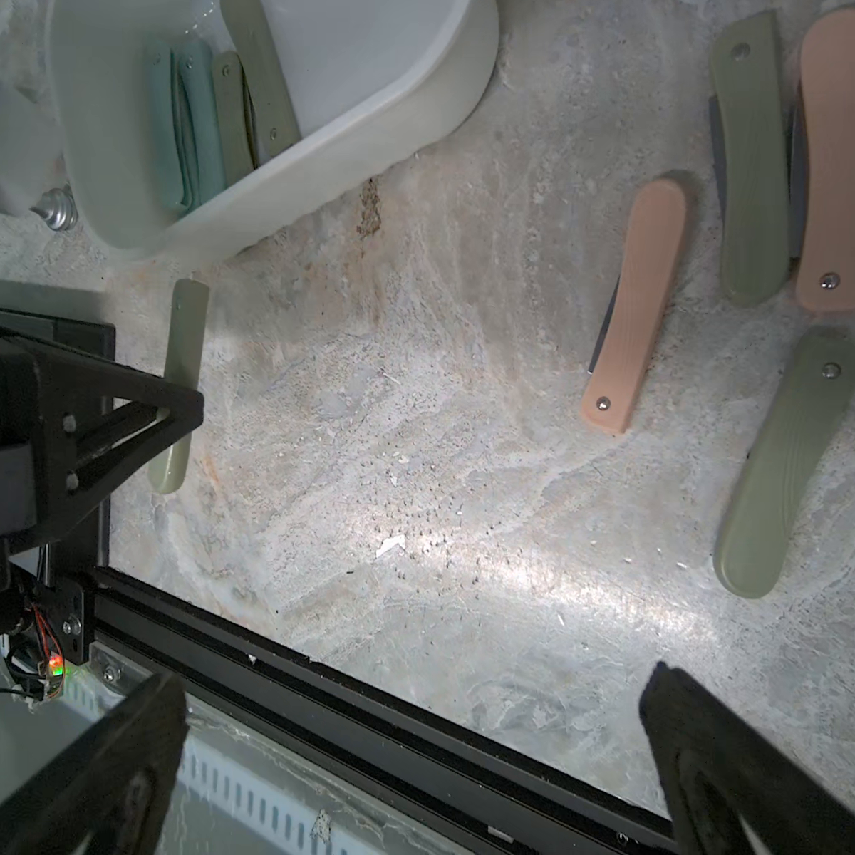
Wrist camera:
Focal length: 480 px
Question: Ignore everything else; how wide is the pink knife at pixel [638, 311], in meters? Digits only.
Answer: 0.021

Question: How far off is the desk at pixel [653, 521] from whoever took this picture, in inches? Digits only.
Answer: 8.5

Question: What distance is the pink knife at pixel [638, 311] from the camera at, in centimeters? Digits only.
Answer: 20.7

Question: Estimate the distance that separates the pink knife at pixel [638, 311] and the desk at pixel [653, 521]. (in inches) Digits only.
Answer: 3.4

